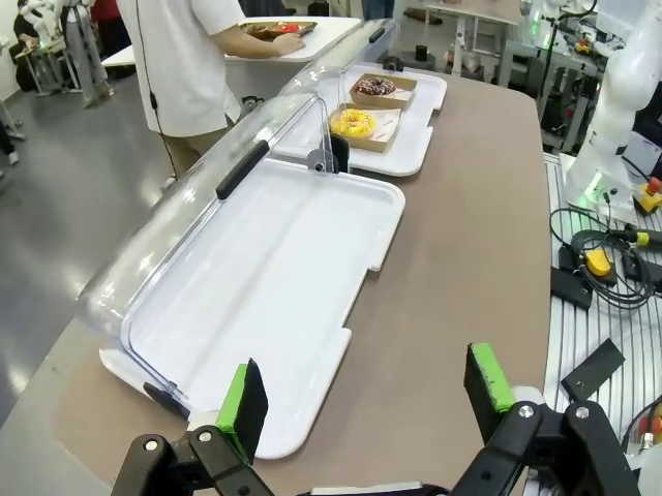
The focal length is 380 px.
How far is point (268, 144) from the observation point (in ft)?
1.320

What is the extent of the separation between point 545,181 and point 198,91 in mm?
891

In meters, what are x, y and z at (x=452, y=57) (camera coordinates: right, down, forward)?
(0.864, -1.380, 2.303)

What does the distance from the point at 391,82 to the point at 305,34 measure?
2.334 ft

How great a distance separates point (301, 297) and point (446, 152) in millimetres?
433

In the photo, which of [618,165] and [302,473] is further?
[618,165]

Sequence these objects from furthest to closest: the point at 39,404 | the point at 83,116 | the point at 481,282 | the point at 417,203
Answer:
1. the point at 83,116
2. the point at 39,404
3. the point at 417,203
4. the point at 481,282

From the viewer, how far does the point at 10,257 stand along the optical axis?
73.60 inches

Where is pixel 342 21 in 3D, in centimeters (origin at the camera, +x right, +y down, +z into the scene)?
(5.8, -104.1, 146.4)

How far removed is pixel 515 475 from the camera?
7.6 cm

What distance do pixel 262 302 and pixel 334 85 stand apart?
360 mm

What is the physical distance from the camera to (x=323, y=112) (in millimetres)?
540

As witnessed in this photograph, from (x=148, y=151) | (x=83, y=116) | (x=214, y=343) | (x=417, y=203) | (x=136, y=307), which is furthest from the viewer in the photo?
(x=83, y=116)

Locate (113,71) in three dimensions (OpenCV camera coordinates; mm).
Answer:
(-2560, -2139, 3548)

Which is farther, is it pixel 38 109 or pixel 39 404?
pixel 38 109

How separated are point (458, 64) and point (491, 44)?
8.151 feet

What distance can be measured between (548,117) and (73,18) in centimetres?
418.5

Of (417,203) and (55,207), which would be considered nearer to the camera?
(417,203)

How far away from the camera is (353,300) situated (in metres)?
0.477

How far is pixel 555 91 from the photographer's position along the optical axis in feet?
7.344

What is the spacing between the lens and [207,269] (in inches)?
21.11

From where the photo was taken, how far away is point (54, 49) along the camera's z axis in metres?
2.959

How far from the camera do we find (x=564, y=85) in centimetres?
209.4
